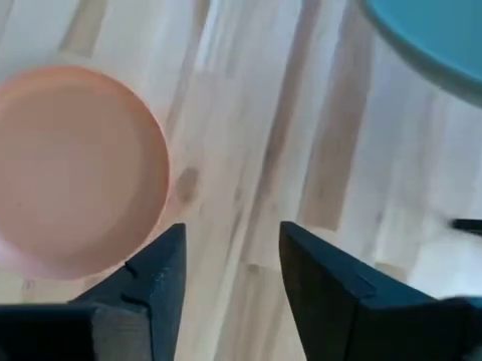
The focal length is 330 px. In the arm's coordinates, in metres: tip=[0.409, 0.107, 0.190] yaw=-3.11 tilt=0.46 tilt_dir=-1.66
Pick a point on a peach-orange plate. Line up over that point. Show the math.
Peach-orange plate: pixel (58, 174)
Going straight down, the gripper lands at: (202, 220)
Gap right in the picture ≈ -0.133 m
Gap up in the picture ≈ 0.041 m
Picture right, in the arm's axes = (cos(yaw), sin(yaw)) = (cos(-3.11), sin(-3.11)) = (-1.000, -0.032)
Picture up, in the arm's axes = (-sin(yaw), cos(yaw)) = (0.032, -1.000)
Move = gap right * picture right + gap up * picture up = -0.133 * (-1.000, -0.032) + 0.041 * (0.032, -1.000) = (0.134, -0.037) m
Target = tip + move = (0.409, 0.107) + (0.134, -0.037) = (0.543, 0.070) m
Distance to move = sqrt(0.134^2 + (-0.037)^2) = 0.139 m
Lined up already (within 0.02 m)? 0.139 >= 0.02, so no
